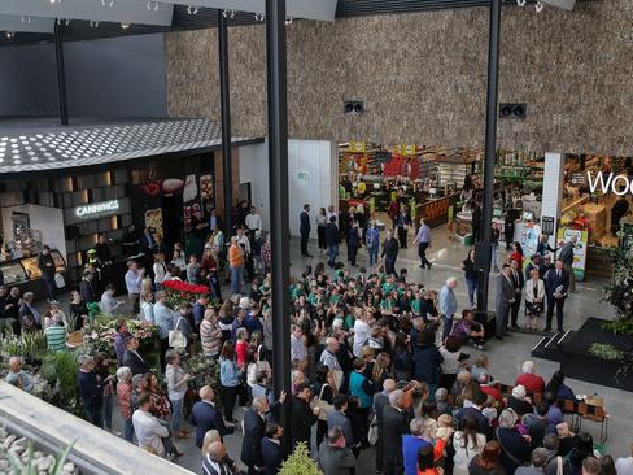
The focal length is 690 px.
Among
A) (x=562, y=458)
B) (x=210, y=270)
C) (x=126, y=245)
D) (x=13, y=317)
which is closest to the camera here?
(x=562, y=458)

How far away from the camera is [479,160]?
2152 cm

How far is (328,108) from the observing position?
1755cm

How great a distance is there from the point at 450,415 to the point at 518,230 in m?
10.4

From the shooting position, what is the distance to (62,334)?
30.7ft

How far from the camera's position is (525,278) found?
12.8m

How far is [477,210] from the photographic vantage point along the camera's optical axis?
17336 millimetres

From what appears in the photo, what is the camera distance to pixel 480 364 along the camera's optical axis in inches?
306

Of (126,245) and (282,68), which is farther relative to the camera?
(126,245)

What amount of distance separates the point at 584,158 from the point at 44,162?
12397mm

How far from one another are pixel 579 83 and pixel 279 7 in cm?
900

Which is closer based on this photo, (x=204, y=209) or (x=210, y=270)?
(x=210, y=270)

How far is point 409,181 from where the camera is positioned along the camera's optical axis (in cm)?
2111

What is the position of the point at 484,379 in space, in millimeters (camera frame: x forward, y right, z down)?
(7561, 1846, 1561)

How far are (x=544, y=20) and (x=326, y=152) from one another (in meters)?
6.52

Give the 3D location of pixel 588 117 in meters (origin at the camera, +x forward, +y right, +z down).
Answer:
(13.84, 5.46, -2.41)

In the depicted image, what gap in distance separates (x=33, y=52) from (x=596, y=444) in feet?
69.5

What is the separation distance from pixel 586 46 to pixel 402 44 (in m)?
4.13

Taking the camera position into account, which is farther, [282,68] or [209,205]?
[209,205]

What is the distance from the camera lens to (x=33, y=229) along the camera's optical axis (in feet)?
51.2

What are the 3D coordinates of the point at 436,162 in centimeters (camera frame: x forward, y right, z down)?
(2201, 384, -239)

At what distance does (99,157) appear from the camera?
50.0 ft

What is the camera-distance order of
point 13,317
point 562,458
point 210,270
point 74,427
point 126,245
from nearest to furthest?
point 74,427
point 562,458
point 13,317
point 210,270
point 126,245
